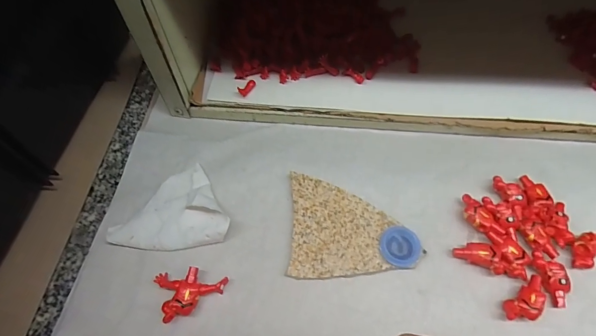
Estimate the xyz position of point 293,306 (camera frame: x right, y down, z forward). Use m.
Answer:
(-0.003, 0.098, 0.243)

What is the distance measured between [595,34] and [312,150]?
29.9 centimetres

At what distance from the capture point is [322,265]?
0.822 feet

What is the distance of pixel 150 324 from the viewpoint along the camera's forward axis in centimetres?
23.6

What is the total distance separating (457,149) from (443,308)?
0.141 metres

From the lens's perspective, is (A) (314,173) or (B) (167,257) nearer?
(B) (167,257)

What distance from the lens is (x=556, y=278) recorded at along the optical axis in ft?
0.785

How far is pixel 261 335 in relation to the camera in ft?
0.765

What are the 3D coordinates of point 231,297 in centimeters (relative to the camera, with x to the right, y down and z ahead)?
(-4.8, 9.3, 24.7)

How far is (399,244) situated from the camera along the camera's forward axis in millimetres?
258

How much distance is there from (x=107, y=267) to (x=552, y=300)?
0.319 metres

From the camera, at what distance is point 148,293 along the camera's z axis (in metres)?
0.246

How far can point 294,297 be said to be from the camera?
0.246 m

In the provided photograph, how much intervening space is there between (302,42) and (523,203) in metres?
0.238

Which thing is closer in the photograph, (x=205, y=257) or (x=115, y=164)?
(x=205, y=257)

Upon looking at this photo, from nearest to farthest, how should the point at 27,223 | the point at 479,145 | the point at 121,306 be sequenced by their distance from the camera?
the point at 121,306, the point at 27,223, the point at 479,145

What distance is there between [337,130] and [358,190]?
0.203 feet

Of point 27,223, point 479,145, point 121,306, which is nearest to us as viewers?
point 121,306

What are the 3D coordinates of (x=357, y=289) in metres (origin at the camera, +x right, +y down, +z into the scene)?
(0.044, 0.088, 0.249)

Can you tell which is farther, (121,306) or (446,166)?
(446,166)

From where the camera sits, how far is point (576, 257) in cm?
25.1

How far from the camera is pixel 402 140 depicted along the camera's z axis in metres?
0.312

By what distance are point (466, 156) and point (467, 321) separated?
0.139 meters
